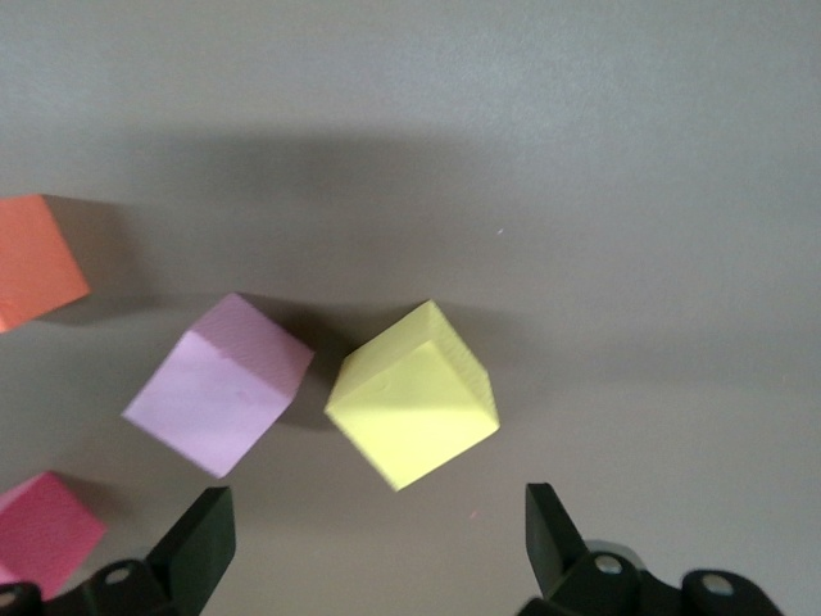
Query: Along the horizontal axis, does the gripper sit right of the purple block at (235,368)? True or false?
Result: true
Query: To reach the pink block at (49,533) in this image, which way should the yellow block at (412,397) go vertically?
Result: down
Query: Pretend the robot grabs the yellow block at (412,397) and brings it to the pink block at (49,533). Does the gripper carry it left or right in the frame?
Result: left
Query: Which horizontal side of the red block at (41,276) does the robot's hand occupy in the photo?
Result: right
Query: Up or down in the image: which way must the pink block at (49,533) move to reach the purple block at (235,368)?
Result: up
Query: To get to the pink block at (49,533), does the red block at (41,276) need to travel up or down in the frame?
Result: down
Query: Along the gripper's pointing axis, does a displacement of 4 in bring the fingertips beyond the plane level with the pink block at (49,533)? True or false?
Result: false
